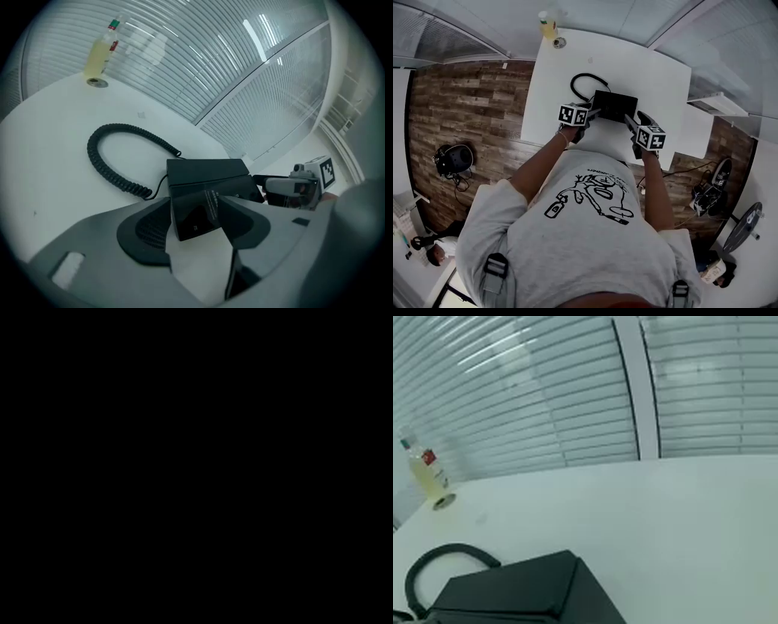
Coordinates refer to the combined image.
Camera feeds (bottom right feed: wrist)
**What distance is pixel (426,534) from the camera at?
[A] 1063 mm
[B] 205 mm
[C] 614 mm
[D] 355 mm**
[D]

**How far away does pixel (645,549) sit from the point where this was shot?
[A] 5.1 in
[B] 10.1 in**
[B]

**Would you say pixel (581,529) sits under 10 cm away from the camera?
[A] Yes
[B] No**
[B]

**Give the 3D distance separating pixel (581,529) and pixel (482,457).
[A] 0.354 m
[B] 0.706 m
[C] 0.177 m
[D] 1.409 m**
[A]

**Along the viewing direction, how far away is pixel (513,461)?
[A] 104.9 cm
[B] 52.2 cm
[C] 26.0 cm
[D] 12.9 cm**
[B]

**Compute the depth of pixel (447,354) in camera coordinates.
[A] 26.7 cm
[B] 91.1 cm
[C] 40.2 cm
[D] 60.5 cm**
[C]

